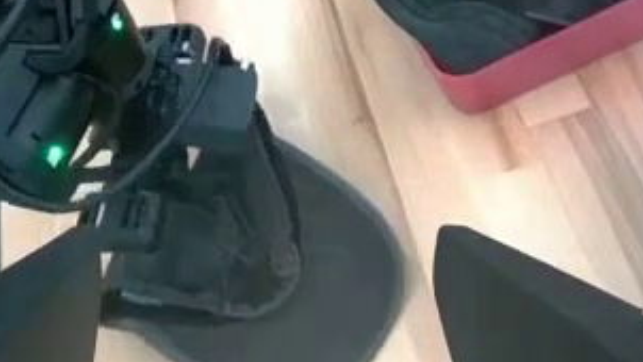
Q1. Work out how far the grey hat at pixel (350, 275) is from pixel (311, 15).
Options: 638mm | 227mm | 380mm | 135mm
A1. 227mm

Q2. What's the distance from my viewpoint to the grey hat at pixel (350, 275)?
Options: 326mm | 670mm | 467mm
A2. 467mm

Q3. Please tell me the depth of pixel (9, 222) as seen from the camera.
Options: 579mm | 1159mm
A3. 579mm

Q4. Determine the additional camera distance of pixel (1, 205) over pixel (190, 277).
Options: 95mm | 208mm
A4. 208mm

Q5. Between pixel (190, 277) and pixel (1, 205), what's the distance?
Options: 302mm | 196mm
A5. 302mm

